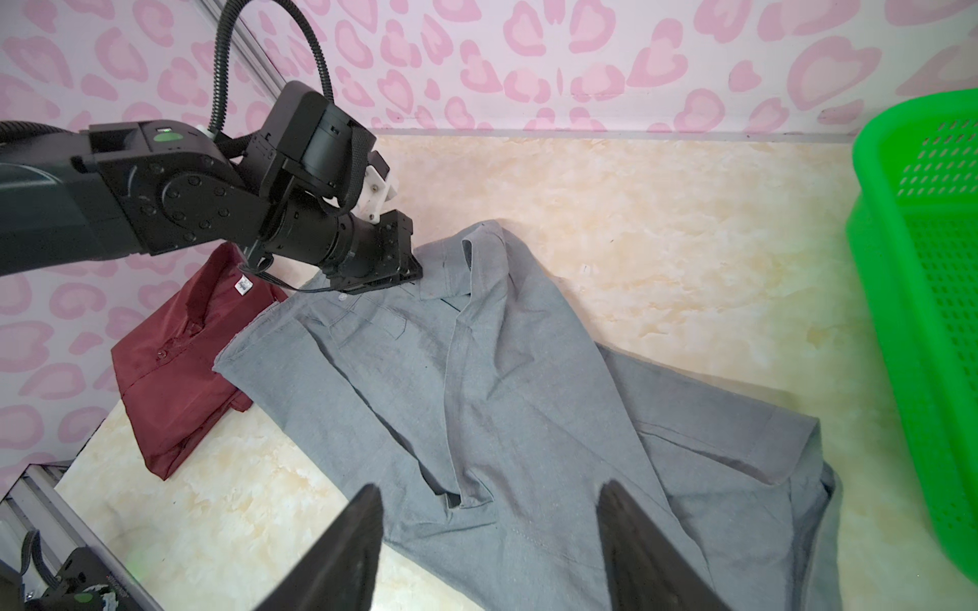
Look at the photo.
The approach-axis offset between the TCP and the grey shirt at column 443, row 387 is 248 mm.
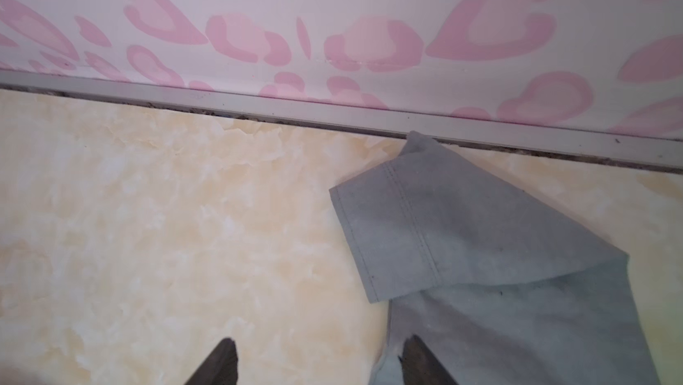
The approach-axis offset between the TCP and the grey cloth at column 499, row 280 is 85 mm.
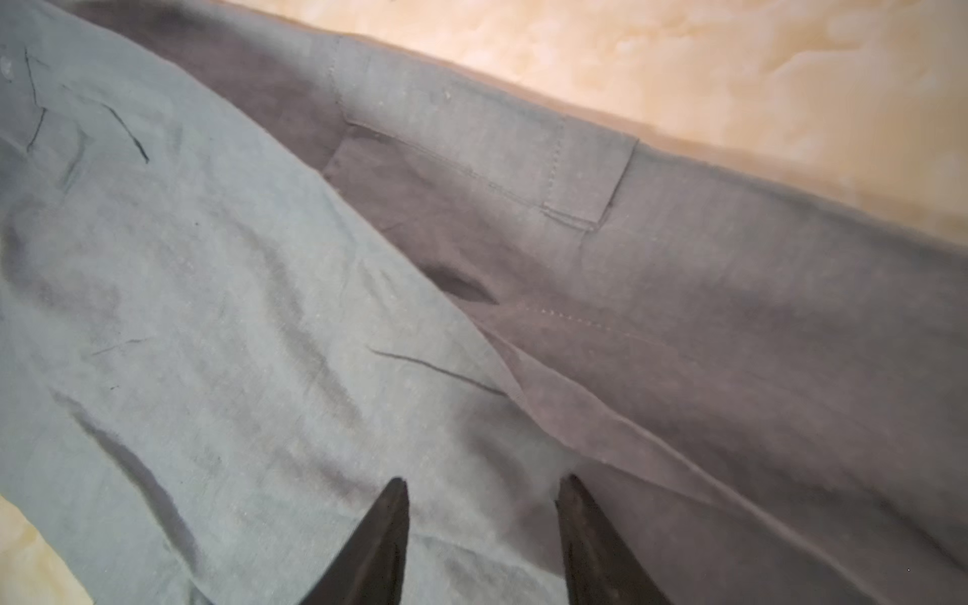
The approach-axis offset between the TCP and the grey cloth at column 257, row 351 is 63 mm.
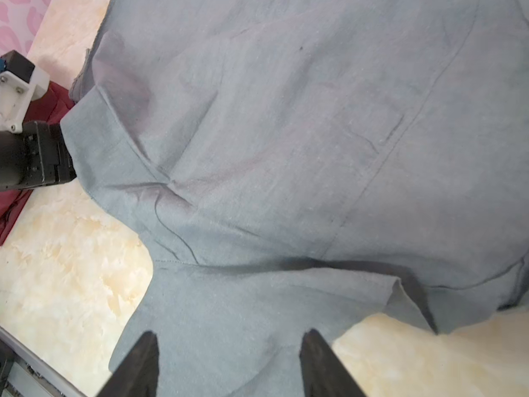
The approach-axis offset between the TCP and the cloth at column 352, row 121 is 184 mm.
